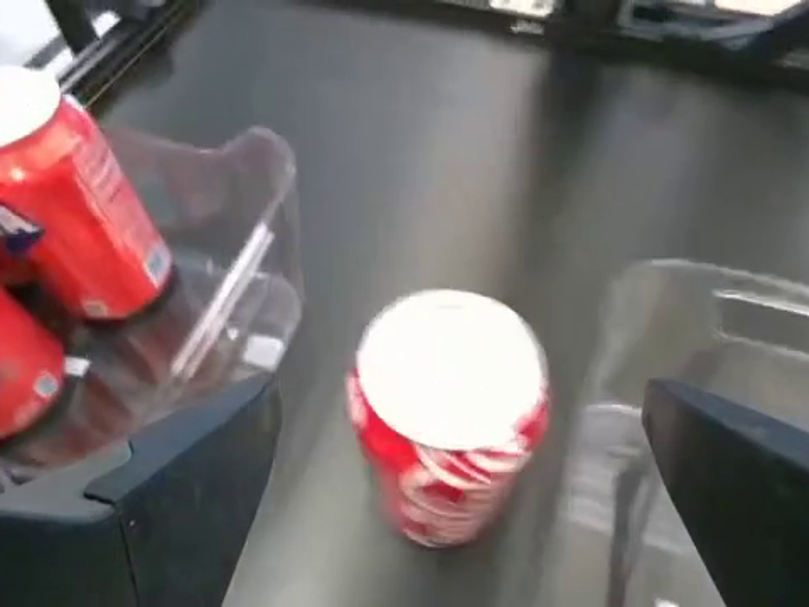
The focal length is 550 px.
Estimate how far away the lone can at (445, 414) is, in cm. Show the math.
Real size ≈ 6.3 cm
Endpoints: (362, 447), (548, 375)
Size in the image = √((548 - 362)² + (447 - 375)²) = 199 px
Depth = focal length · real size / size in the image = 550 · 6.3 / 199 = 17.4 cm
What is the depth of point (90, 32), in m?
0.489
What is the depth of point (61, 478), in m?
0.065
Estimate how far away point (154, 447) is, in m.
0.072
